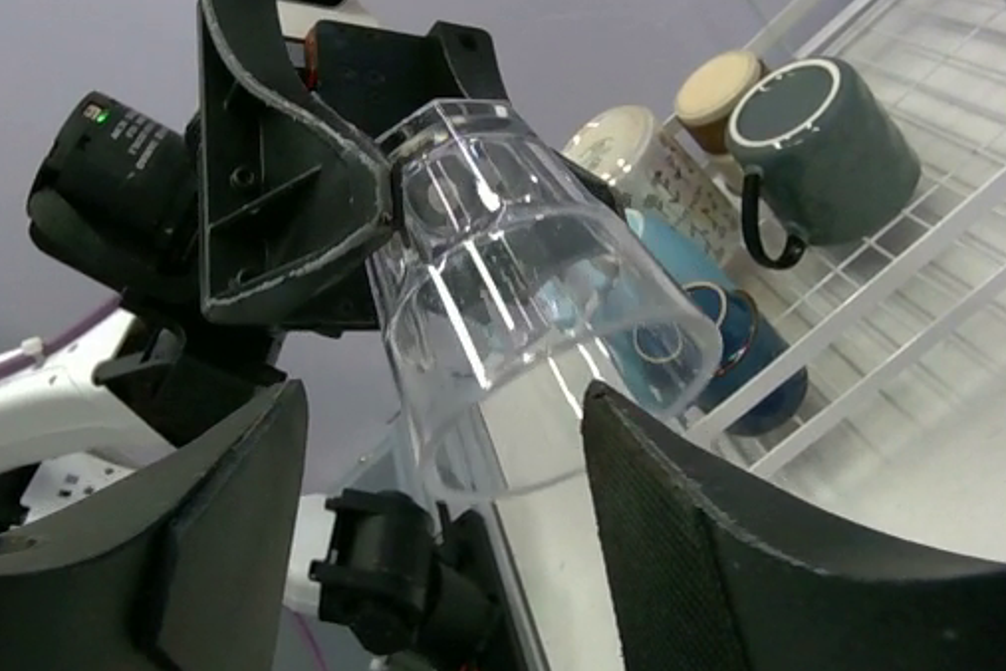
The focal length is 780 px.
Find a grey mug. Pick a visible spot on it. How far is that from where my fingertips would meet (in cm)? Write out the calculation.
Where the fingertips would meet: pixel (441, 380), depth ≈ 14.9 cm
Grey mug: pixel (820, 145), depth ≈ 44.5 cm
Forward = object depth - fingertip depth = 44.5 - 14.9 = 29.6 cm
Right of the fingertips ≈ 21.5 cm
Down from the fingertips ≈ -9.8 cm
Distance = √(forward² + right² + down²) = √(29.6² + 21.5² + (-9.8)²) = 37.9 cm
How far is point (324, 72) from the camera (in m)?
0.237
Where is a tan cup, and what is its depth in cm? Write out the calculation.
Pixel: (715, 90)
Edges: (693, 138), (738, 50)
Size in the image = √((738 - 693)² + (138 - 50)²) = 99 px
Actual size ≈ 6.7 cm
Depth = focal length × actual size / size in the image = 780 × 6.7 / 99 = 52.8 cm
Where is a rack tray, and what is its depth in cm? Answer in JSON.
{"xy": [959, 223], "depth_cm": 37.0}
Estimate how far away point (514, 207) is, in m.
0.165
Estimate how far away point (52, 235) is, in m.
0.290
